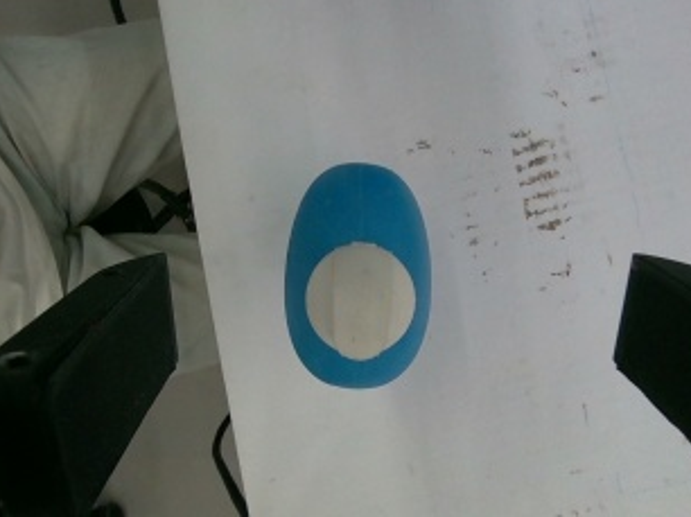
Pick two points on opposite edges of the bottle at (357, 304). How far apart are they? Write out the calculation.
Actual span ≈ 8.2 cm
Endpoints: (357, 163), (357, 387)
Span in the image = 387 - 163 = 224 px
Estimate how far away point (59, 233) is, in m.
0.499
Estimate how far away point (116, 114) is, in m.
0.478
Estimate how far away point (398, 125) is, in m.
0.338
